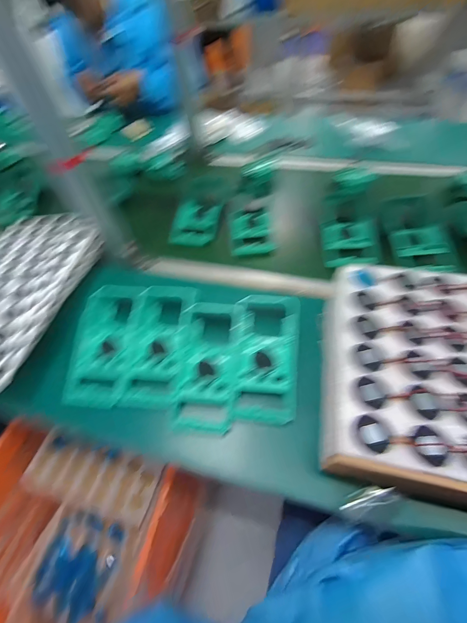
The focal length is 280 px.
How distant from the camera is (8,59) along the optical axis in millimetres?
879

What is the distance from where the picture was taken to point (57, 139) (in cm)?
105.1

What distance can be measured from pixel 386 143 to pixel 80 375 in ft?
3.38

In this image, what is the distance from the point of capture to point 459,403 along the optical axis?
0.27 meters

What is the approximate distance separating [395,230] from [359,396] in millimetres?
409

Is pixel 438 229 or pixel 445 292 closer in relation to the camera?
pixel 445 292

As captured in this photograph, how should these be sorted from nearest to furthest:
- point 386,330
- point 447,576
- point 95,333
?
point 447,576, point 386,330, point 95,333

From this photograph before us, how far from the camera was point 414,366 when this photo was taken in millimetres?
291

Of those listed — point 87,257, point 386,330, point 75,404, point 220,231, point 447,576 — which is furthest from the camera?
point 220,231

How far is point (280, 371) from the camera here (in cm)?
39.6

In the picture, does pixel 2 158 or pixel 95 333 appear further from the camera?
pixel 2 158

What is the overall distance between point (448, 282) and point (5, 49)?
1.35 meters

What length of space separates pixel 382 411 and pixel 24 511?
3.876 feet

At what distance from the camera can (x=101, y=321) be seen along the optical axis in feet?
1.56

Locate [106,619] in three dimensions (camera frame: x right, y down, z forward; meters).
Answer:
(-0.327, 0.796, 0.723)

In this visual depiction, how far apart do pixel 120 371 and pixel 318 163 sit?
0.71 m

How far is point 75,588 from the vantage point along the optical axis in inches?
30.68

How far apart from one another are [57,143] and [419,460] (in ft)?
4.57

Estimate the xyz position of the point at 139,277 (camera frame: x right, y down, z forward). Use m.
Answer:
(-0.190, -0.068, 0.563)

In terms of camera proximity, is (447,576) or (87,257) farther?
(87,257)

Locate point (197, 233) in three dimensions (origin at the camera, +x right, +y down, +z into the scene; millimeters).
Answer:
(-78, -169, 608)

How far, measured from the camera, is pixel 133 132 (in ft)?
3.08

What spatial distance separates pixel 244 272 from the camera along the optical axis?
21.21 inches
